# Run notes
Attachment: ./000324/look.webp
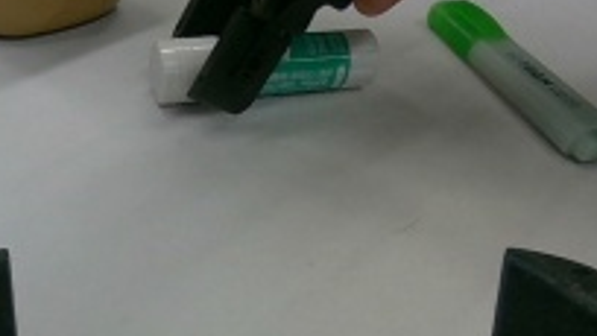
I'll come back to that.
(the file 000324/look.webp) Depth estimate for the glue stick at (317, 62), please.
around 27.8 cm
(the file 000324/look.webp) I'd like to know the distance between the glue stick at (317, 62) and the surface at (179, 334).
around 13.9 cm
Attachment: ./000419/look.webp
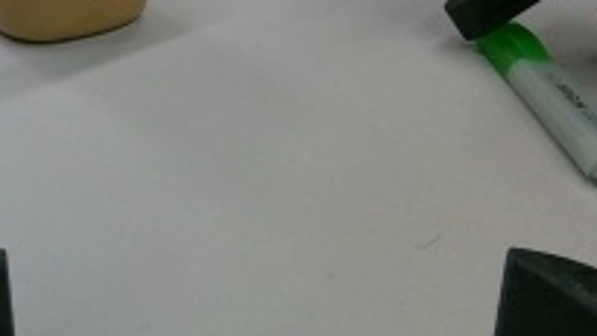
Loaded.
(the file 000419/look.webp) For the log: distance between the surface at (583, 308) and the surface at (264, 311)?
around 12.6 cm
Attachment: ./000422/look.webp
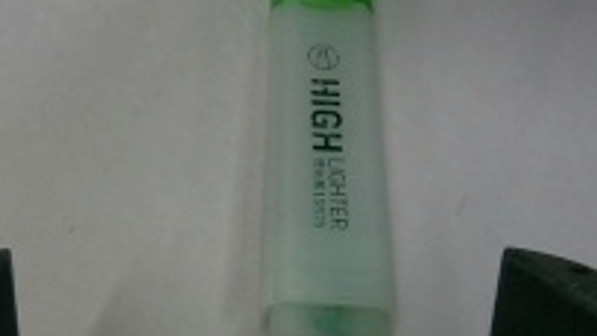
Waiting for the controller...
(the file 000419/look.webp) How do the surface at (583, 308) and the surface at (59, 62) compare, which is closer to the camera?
the surface at (583, 308)
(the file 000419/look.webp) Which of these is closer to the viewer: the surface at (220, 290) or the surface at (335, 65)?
the surface at (220, 290)
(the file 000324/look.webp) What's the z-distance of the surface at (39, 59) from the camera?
around 27.6 cm
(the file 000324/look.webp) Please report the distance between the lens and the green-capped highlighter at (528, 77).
around 31.1 cm
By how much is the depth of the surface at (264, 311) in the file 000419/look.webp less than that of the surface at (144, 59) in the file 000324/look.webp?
9.3 cm
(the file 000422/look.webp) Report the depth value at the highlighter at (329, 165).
around 13.2 cm
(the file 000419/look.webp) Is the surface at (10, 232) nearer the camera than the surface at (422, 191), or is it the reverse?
the surface at (10, 232)
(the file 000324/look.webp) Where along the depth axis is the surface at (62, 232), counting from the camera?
around 20.3 cm
